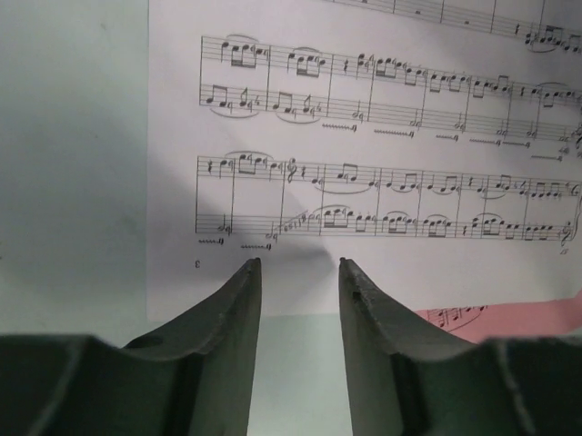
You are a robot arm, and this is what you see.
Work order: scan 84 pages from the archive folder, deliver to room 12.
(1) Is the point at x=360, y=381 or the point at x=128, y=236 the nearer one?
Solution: The point at x=360, y=381.
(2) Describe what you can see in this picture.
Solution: A white page of printed sheet music lies on a pale surface, partly over something pink, with two dark gripper fingers reaching in from the bottom.
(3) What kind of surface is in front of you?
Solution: It is a plain, smooth, pale grey-green surface.
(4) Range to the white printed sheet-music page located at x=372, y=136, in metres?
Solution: 0.154m.
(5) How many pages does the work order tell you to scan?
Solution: The work order says to scan 84 pages.
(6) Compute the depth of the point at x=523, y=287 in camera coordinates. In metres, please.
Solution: 0.189m.
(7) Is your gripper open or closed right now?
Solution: Open
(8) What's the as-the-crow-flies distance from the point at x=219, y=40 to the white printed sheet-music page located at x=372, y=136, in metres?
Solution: 0.066m.
